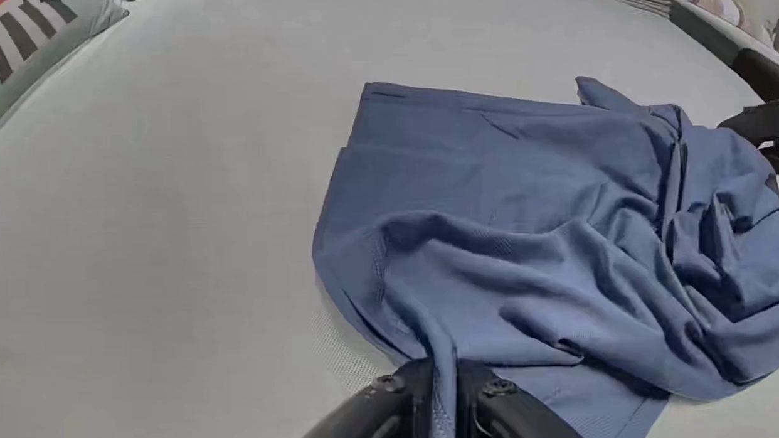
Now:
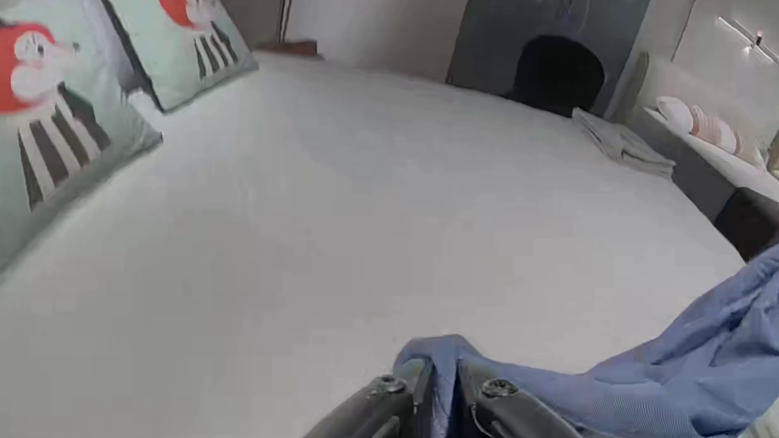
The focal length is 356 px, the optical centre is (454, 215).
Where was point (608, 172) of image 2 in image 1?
[598, 1]
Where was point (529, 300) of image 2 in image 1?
[510, 62]
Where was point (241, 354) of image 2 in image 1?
[181, 120]
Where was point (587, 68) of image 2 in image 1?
out of view
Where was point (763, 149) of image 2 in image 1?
[768, 27]
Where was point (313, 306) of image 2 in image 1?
[263, 72]
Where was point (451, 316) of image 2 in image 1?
[418, 68]
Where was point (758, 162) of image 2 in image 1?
[764, 38]
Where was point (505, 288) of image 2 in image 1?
[481, 52]
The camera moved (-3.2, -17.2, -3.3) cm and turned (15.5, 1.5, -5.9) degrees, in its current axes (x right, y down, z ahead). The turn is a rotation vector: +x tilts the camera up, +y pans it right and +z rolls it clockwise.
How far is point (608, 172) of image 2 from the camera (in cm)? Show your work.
Match in image 1: (598, 1)
Lens distortion: too large to triangulate
Depth ~ 94.1 cm
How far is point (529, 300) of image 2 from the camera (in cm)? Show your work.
Match in image 1: (510, 62)
Lens distortion: too large to triangulate
Depth ~ 45.4 cm
